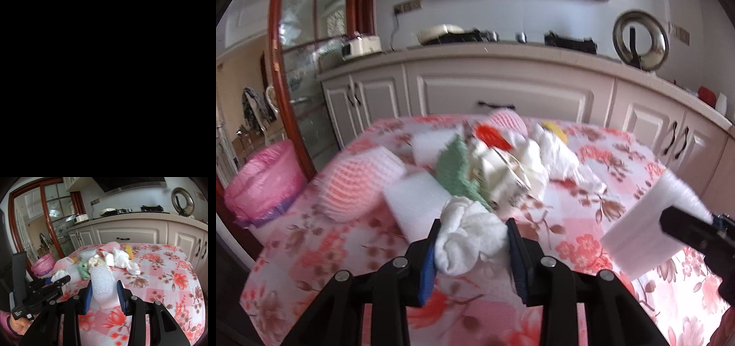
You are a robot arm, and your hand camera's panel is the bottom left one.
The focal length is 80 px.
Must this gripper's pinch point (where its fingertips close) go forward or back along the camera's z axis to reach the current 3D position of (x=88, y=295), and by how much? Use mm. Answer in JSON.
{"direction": "back", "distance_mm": 45}

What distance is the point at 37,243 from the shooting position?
3877mm

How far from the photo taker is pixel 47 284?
0.562 feet

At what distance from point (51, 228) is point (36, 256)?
240.8 centimetres

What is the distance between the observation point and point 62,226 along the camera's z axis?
1.350 metres

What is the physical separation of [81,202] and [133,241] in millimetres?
1557

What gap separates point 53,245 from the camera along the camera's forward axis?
240.0cm

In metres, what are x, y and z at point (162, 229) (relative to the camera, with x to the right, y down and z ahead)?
(0.371, -0.214, 0.383)

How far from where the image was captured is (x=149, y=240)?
50.2 cm

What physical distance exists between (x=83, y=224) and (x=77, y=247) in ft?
1.867

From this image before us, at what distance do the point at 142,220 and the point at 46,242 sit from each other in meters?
2.772

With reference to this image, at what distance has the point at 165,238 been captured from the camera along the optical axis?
40.1 cm

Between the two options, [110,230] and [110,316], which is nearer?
[110,316]

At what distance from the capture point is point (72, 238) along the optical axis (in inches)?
52.10

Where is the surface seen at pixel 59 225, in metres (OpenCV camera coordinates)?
(-0.910, -0.759, 1.296)

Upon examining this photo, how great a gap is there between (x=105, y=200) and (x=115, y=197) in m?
0.200

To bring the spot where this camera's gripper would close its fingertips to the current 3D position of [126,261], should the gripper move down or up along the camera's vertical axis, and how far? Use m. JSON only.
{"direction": "up", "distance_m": 0.043}

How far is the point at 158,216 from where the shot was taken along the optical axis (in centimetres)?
33.6

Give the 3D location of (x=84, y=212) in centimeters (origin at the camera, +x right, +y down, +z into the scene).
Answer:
(-44.0, -111.7, 146.7)

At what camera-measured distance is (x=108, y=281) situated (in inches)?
4.89

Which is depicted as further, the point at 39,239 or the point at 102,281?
the point at 39,239

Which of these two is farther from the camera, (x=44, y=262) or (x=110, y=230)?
(x=110, y=230)

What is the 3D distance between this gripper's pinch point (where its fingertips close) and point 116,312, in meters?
0.107

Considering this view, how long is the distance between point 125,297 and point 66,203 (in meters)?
1.930

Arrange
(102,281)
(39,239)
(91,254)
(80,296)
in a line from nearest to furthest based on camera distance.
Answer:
(80,296)
(102,281)
(91,254)
(39,239)

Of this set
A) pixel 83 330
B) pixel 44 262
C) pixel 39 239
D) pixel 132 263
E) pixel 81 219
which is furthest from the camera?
pixel 39 239

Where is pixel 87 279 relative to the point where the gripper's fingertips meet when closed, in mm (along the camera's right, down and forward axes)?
(-70, 29, 183)
